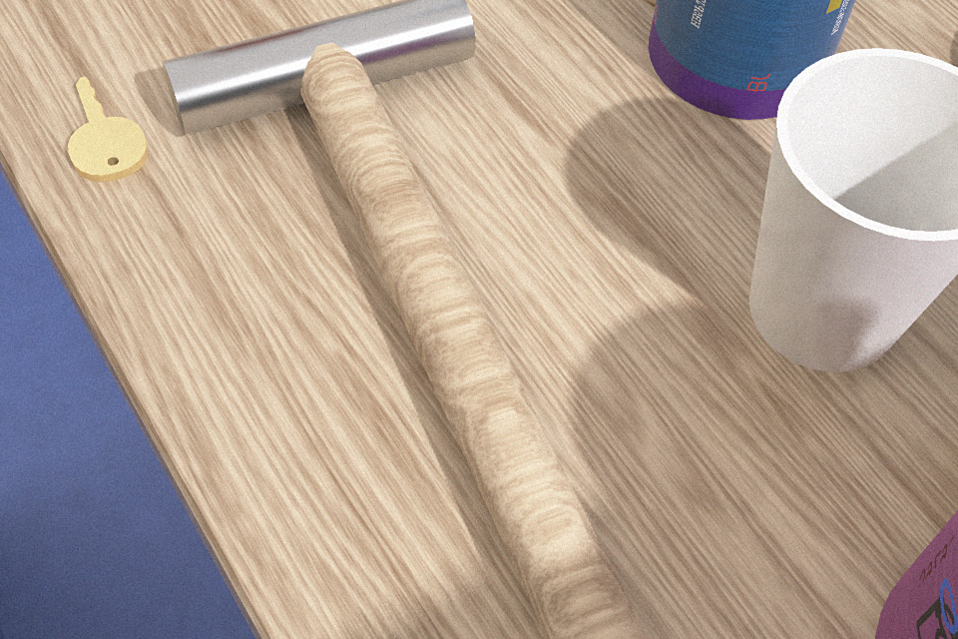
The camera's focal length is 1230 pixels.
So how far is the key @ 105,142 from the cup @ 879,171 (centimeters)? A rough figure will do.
26 cm
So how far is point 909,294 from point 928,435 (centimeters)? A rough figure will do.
6 cm
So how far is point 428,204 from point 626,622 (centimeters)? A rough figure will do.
15 cm
